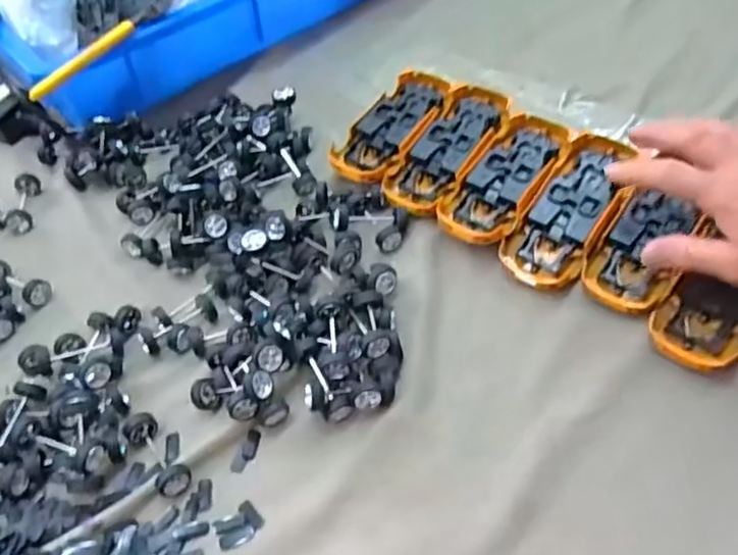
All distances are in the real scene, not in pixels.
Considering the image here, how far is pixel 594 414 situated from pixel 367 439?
0.450 feet

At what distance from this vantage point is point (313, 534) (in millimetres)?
373

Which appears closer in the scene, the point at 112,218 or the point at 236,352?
the point at 236,352

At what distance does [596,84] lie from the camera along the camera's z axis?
1.969ft

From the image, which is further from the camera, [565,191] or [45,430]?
[565,191]

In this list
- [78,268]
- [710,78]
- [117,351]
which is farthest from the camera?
[710,78]

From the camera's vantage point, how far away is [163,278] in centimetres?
50.4

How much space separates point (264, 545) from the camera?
0.371 meters

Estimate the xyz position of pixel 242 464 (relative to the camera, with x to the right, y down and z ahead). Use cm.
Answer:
(-7.6, 11.2, 40.1)

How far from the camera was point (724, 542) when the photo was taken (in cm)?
34.7

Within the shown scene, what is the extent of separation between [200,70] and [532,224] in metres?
0.335

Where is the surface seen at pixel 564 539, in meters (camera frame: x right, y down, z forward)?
(0.105, 0.140, 0.358)

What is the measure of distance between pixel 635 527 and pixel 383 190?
0.956ft

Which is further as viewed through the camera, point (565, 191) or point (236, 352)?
point (565, 191)

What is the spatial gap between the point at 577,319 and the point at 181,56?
40.4cm

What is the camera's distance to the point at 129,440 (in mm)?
410

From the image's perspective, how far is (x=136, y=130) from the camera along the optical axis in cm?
58.6

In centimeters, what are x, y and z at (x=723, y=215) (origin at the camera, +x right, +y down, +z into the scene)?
(20.6, -3.6, 38.8)

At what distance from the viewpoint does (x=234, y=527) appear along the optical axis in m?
0.378

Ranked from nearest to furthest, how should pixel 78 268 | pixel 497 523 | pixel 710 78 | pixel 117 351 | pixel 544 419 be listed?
pixel 497 523 < pixel 544 419 < pixel 117 351 < pixel 78 268 < pixel 710 78

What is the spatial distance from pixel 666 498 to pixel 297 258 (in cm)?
28.1

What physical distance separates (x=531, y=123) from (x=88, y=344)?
0.373 metres

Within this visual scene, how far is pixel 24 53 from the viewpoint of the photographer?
21.78 inches
